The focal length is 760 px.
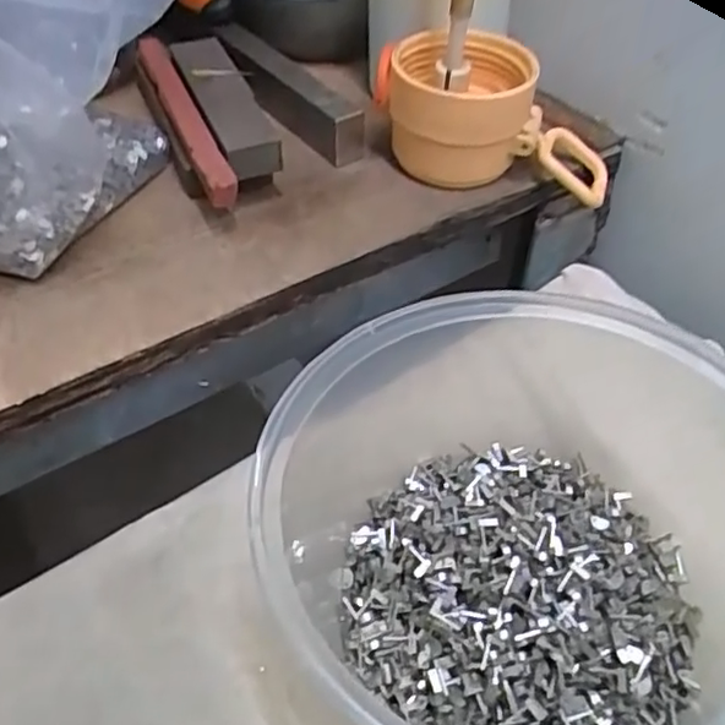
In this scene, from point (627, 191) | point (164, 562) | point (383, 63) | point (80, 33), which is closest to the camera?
point (164, 562)

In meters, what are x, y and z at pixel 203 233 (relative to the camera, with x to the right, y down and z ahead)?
(-0.069, -0.056, 0.327)

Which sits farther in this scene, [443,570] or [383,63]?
[383,63]

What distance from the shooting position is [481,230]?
34.7 centimetres

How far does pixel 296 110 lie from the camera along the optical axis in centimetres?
36.1

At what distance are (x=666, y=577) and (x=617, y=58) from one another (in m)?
0.49

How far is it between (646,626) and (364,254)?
0.18 metres

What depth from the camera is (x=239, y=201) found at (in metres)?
0.34

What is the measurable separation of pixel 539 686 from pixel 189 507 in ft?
0.43

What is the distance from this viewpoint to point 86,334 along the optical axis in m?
0.28

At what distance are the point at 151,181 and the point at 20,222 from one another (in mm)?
74

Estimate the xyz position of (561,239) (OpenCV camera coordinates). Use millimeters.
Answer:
(101, -62, 382)

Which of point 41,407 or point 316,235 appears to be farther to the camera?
point 316,235

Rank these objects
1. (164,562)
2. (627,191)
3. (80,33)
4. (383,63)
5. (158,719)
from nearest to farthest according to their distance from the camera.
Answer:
(158,719) < (164,562) < (80,33) < (383,63) < (627,191)

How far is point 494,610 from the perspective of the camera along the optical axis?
0.21 m

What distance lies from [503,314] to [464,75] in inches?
5.95

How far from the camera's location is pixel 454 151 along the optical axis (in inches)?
12.91

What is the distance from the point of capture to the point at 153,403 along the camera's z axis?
321 millimetres

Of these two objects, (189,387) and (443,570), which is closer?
(443,570)

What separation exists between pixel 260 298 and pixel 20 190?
0.11 m

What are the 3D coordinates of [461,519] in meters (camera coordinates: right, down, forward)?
(0.030, 0.048, 0.232)

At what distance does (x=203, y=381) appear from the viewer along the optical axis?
0.33 meters

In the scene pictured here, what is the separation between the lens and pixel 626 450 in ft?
0.82
